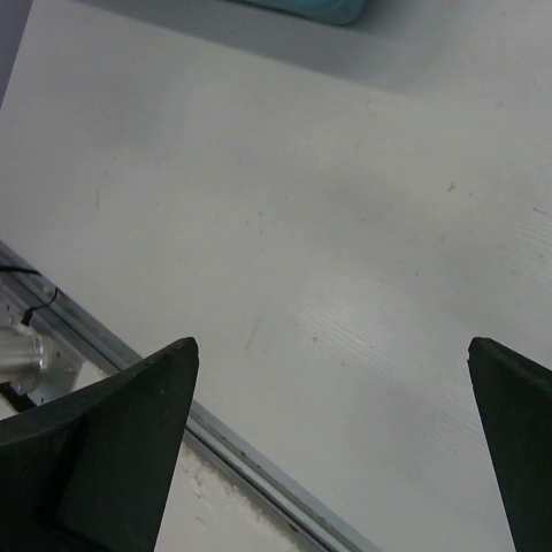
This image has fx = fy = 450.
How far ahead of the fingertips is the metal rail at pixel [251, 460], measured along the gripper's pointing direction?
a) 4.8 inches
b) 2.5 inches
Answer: b
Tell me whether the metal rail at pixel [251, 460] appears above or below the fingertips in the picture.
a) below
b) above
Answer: a
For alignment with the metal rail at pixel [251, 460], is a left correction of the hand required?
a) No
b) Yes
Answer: b
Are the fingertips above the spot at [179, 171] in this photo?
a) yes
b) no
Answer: b
